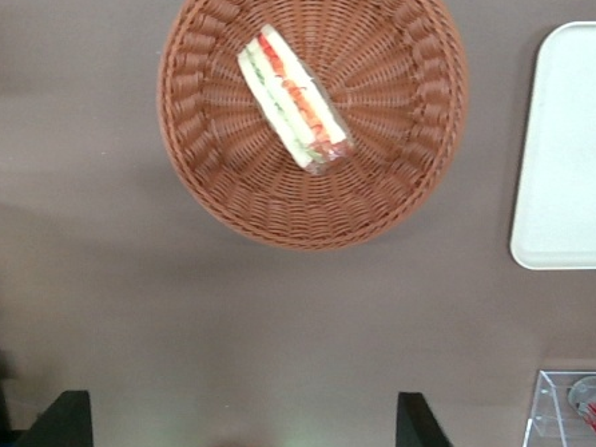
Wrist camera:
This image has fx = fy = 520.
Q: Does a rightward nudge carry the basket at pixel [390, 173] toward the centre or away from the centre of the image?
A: away from the centre
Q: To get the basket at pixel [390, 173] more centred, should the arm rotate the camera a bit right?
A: yes
